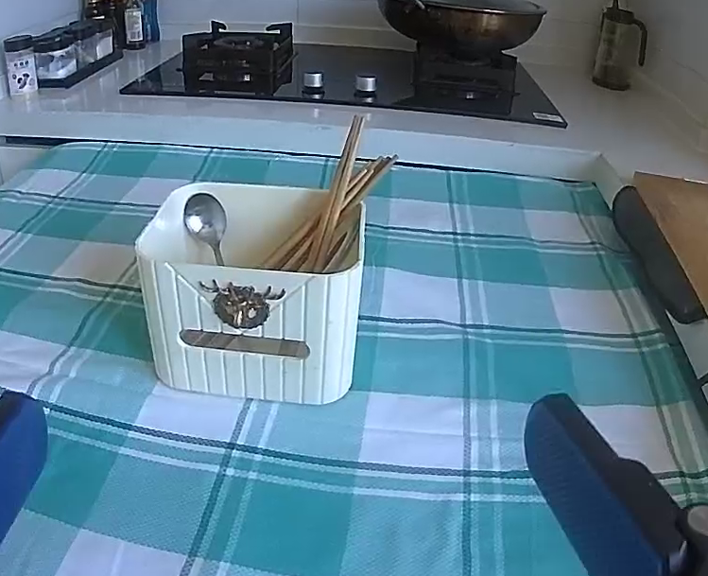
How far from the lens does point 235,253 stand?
19.93 inches

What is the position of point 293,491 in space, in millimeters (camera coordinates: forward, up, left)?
(385, -141, 39)

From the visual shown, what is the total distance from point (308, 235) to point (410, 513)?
232 mm

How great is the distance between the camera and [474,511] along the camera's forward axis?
378 mm

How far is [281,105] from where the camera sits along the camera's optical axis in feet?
2.87

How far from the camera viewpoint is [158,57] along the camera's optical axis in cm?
112.1

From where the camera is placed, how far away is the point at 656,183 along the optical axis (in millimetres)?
656

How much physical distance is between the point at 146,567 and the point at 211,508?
0.06 metres

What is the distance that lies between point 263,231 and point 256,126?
372 mm

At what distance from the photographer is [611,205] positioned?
737 millimetres

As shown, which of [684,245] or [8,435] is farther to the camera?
[684,245]

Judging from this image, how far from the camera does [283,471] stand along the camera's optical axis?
39.8cm

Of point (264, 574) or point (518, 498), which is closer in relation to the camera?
point (264, 574)

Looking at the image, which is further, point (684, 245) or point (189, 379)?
point (684, 245)

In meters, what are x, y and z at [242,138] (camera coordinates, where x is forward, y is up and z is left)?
(0.826, 0.219, 0.163)

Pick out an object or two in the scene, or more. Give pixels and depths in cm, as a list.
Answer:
- gas hob (341, 80): 98.8 cm
- metal spoon (206, 222): 48.7 cm
- teal plaid tablecloth (294, 534): 35.6 cm
- lidded wok (459, 19): 86.5 cm
- cream ribbed utensil holder (253, 317): 40.0 cm

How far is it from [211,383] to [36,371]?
16.0 cm

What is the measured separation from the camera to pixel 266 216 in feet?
1.62
